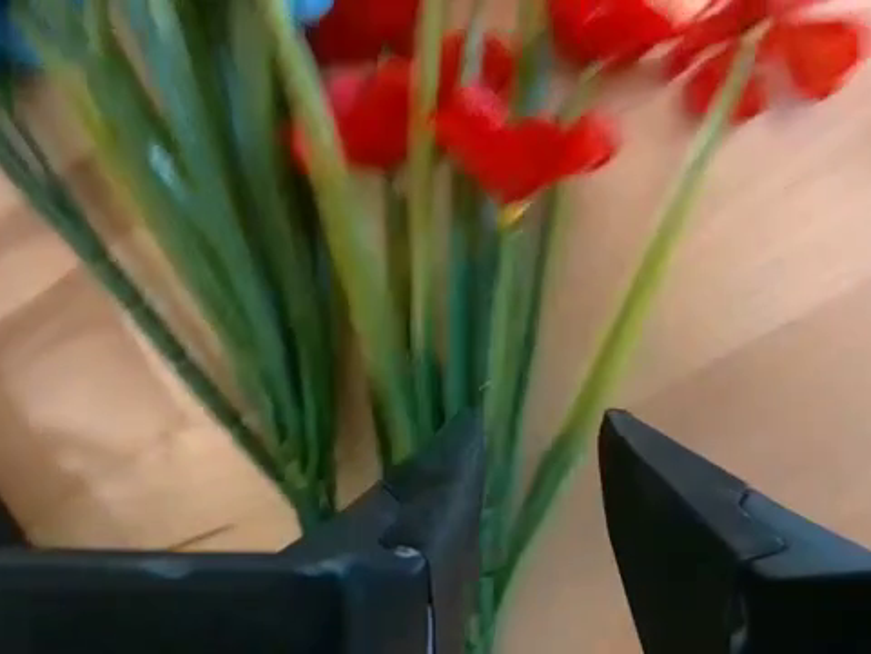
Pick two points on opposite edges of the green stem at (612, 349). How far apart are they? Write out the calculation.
Actual span ≈ 13.2 cm
Opposite edges: (497, 593), (757, 47)
Span in pixels = sqrt((757 - 497)^2 + (593 - 47)^2) = 605 px
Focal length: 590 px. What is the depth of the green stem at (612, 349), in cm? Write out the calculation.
Distance = focal length * actual span / span in pixels = 590 * 13.2 / 605 = 12.9 cm
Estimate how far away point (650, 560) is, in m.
0.079
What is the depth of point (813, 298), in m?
0.123
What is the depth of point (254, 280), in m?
0.131
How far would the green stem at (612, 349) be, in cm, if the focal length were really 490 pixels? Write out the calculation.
Distance = focal length * actual span / span in pixels = 490 * 13.2 / 605 = 10.7 cm
